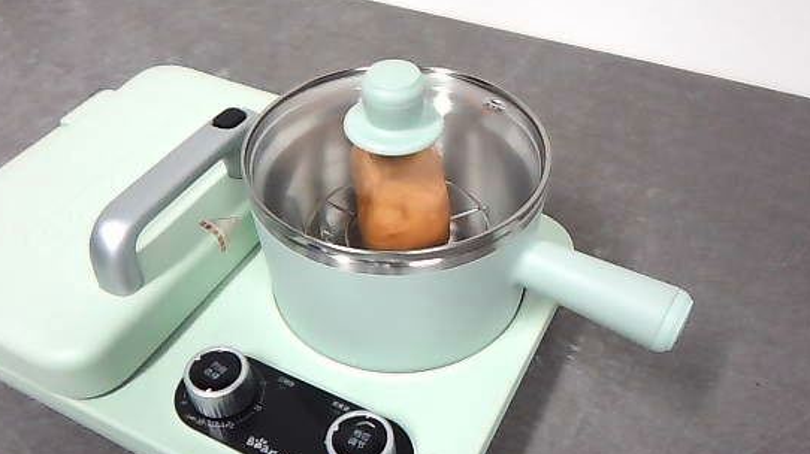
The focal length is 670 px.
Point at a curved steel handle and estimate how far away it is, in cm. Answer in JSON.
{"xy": [154, 203], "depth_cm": 35.3}
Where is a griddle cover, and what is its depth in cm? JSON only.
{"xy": [11, 271], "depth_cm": 37.5}
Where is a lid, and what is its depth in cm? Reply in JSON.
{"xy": [507, 136], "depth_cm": 36.4}
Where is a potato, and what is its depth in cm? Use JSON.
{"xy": [401, 203], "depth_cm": 34.0}
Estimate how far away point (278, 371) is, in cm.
36.5
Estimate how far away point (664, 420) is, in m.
0.408
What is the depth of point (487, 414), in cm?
34.9
